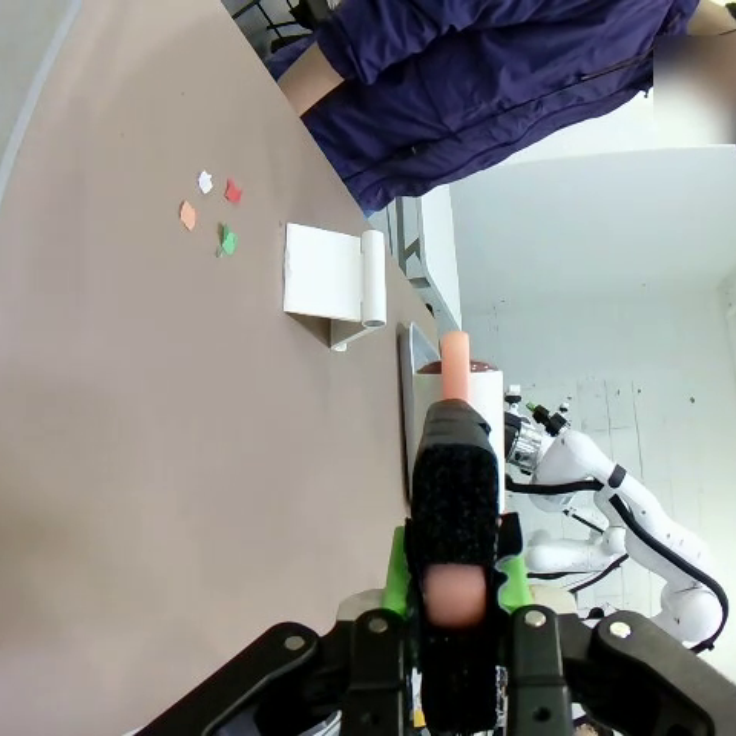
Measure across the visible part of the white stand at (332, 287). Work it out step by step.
Real size ≈ 10.9 cm
Edge pixels: (284, 287), (385, 287)
Size in the image = 385 - 284 = 101 px
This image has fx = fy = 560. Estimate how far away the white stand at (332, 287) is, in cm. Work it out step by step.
Depth = focal length × real size / size in the image = 560 × 10.9 / 101 = 60.4 cm
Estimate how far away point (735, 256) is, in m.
3.397
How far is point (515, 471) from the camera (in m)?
1.137
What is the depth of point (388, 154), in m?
0.881
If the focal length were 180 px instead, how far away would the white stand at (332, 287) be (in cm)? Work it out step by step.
Depth = focal length × real size / size in the image = 180 × 10.9 / 101 = 19.4 cm
